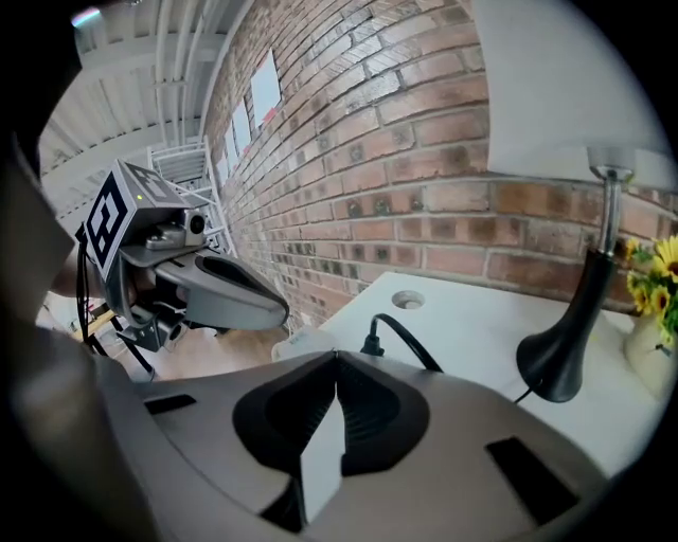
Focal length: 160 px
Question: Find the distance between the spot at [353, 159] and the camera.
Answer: It's roughly 322 mm from the lens.

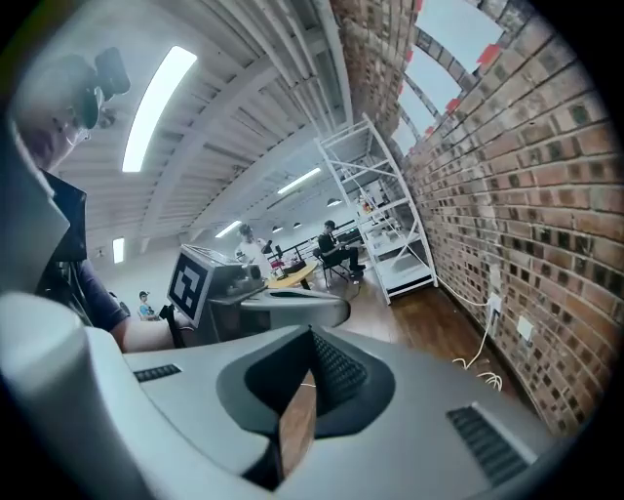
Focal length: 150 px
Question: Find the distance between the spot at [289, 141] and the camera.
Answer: It's roughly 2390 mm from the lens.

